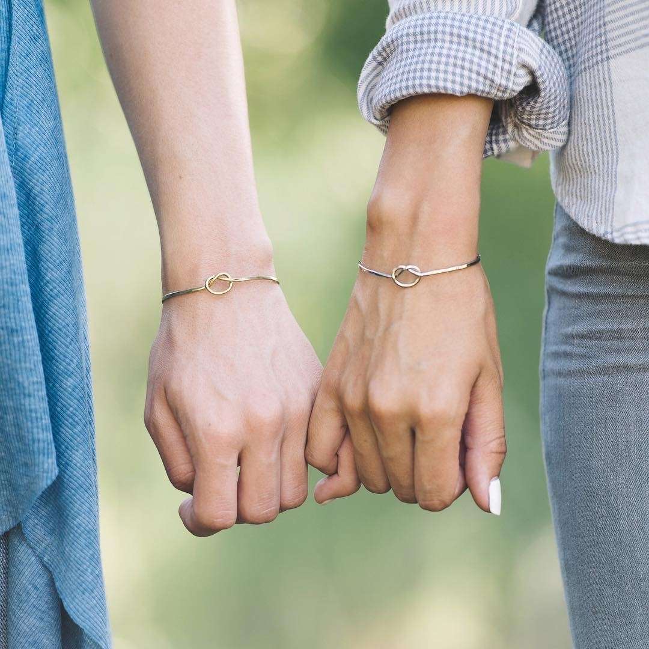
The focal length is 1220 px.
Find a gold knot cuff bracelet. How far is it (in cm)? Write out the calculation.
Position in the image: (415, 272)
Edge pixels: (361, 269), (479, 262)
Size in the image = √((479 - 361)² + (269 - 262)²) = 118 px
Real size ≈ 6.0 cm
Distance = focal length · real size / size in the image = 1220 · 6.0 / 118 = 62.0 cm
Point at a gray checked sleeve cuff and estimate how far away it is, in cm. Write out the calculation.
Position in the image: (473, 73)
Edge pixels: (374, 50), (568, 100)
Size in the image = √((568 - 374)² + (100 - 50)²) = 200 px
Real size ≈ 10.2 cm
Distance = focal length · real size / size in the image = 1220 · 10.2 / 200 = 62.2 cm
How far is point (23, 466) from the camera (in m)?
0.574
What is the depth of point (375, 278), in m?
0.633
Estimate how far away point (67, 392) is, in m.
0.606
